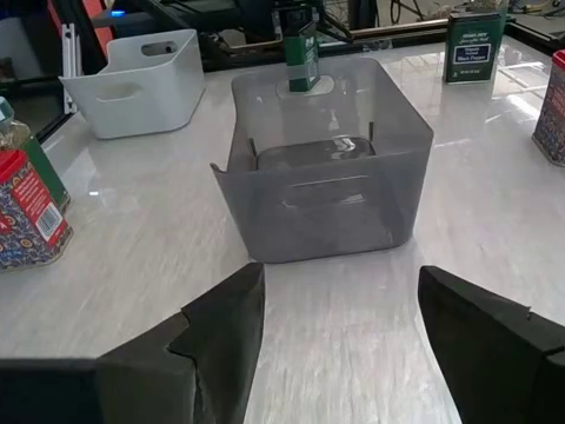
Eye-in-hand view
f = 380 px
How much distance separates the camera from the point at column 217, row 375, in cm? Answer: 6.8
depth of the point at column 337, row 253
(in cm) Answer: 28.1
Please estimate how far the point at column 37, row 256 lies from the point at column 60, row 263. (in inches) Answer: 0.7
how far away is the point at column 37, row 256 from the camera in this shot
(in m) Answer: 0.320
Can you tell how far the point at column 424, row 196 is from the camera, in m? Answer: 0.332
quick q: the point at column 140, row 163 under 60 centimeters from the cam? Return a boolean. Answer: True
